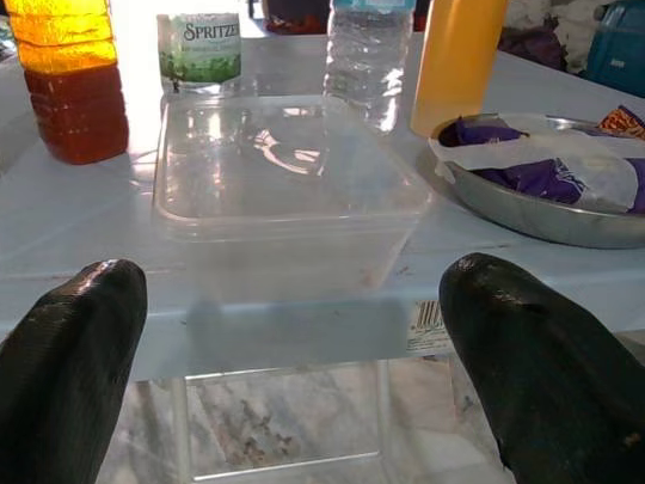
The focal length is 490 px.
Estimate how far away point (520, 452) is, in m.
0.074
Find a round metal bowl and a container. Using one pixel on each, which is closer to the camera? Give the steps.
Round metal bowl: at (551, 220), depth ≈ 25.6 cm
Container: at (468, 10), depth ≈ 36.0 cm
Compare the depths: 25.6 < 36.0
Closer to the camera: round metal bowl
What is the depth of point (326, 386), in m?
1.127
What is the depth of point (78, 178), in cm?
33.7
